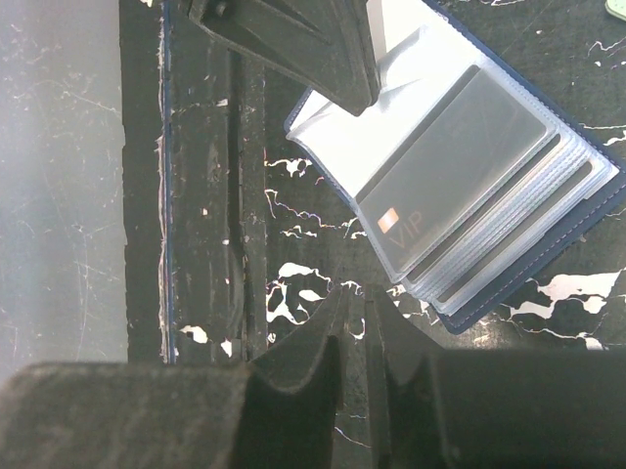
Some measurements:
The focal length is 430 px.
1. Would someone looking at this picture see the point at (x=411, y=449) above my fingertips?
no
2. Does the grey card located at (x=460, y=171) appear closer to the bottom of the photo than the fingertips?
no
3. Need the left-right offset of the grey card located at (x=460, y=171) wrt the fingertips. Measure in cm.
5.0 cm to the right
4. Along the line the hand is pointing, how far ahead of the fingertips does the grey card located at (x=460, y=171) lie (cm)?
5.2 cm
